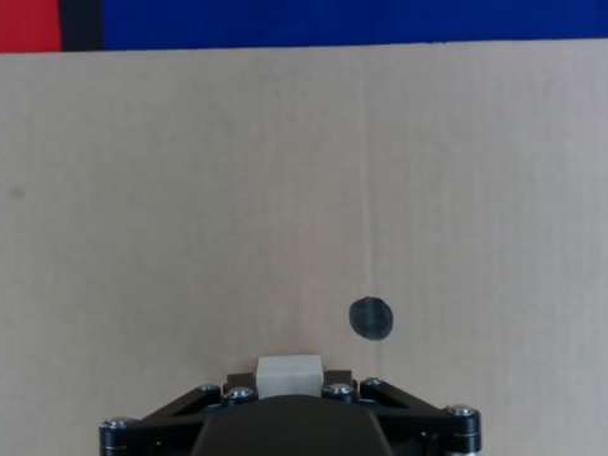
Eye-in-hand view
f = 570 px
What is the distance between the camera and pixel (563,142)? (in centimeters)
approx. 27.9 centimeters
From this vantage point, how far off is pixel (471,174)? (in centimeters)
approx. 27.9 centimeters
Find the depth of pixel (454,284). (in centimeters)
approx. 28.0 centimeters
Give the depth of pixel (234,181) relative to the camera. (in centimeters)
approx. 27.6 centimeters
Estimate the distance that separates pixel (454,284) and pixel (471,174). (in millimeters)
approx. 54 millimeters
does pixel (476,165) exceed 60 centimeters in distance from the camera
no
